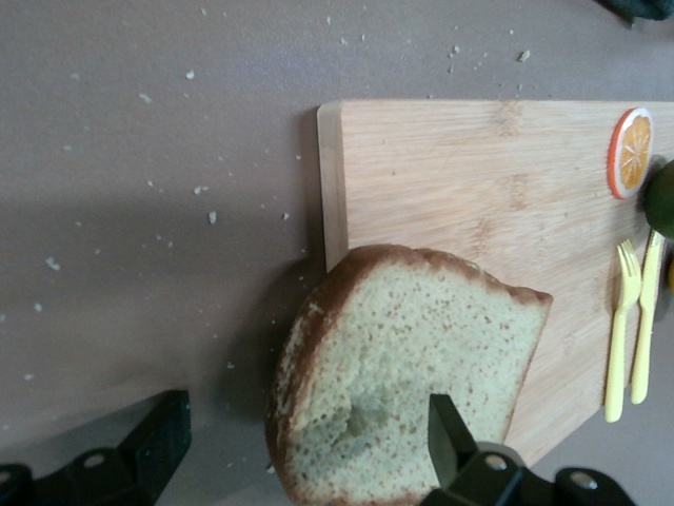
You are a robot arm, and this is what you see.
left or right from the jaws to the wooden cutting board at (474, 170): right
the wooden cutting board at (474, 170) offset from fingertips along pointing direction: 0.033 m
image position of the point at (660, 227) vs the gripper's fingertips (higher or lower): higher
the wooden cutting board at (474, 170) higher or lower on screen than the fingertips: higher
